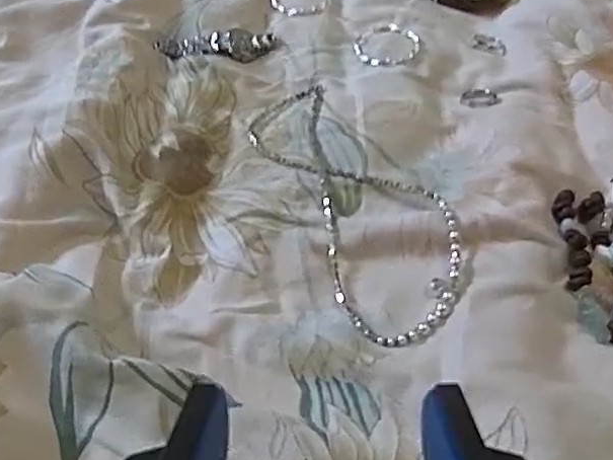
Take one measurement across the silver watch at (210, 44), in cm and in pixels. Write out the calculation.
Real size ≈ 7.2 cm
Endpoints: (156, 42), (278, 47)
Size in the image = √((278 - 156)² + (47 - 42)²) = 122 px
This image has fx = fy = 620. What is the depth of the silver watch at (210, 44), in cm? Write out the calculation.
Depth = focal length × real size / size in the image = 620 × 7.2 / 122 = 36.6 cm
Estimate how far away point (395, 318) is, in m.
0.247
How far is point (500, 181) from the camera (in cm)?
28.4
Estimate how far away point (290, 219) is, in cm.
27.8
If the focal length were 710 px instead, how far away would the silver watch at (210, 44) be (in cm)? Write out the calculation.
Depth = focal length × real size / size in the image = 710 × 7.2 / 122 = 41.9 cm
